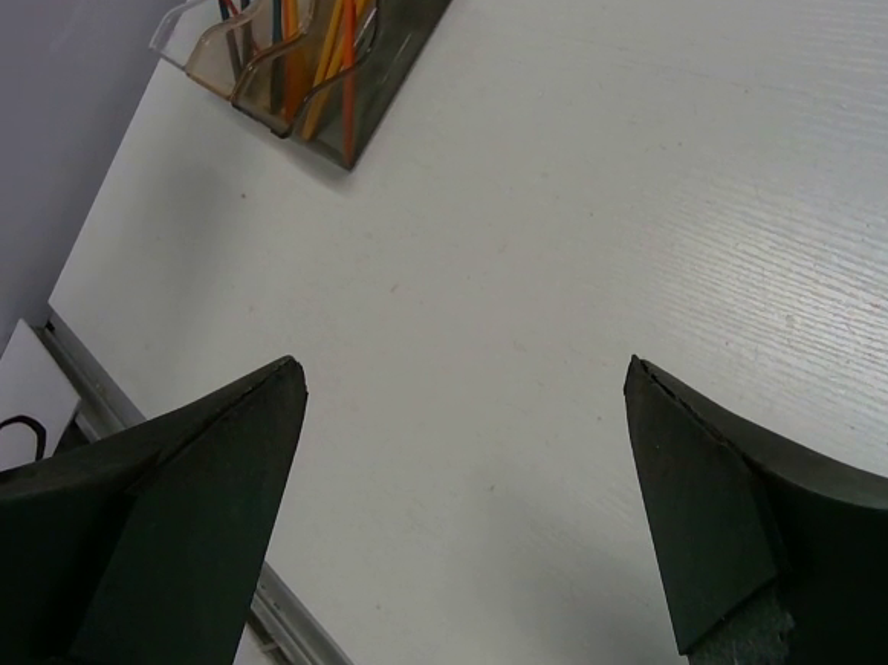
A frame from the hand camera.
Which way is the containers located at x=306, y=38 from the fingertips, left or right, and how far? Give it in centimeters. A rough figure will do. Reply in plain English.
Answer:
13 cm to the left, more or less.
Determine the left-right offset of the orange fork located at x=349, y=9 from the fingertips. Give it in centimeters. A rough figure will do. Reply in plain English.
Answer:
Roughly 9 cm to the left for the orange fork located at x=349, y=9.
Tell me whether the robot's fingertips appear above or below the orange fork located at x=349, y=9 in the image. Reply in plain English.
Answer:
The robot's fingertips appear below the orange fork located at x=349, y=9 in the image.
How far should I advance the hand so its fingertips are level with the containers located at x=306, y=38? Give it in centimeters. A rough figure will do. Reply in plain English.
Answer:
The containers located at x=306, y=38: 35 cm.
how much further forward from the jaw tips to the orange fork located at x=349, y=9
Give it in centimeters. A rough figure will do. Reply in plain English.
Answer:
33 cm forward.
